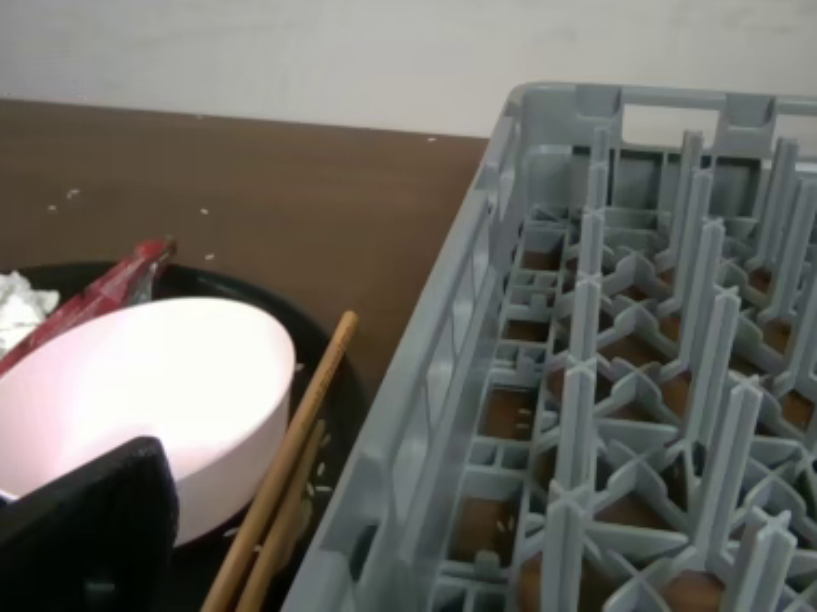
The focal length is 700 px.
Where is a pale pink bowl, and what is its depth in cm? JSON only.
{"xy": [169, 370], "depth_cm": 32.5}
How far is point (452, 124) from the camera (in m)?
0.649
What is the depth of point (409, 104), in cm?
64.9
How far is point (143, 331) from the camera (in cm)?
32.4
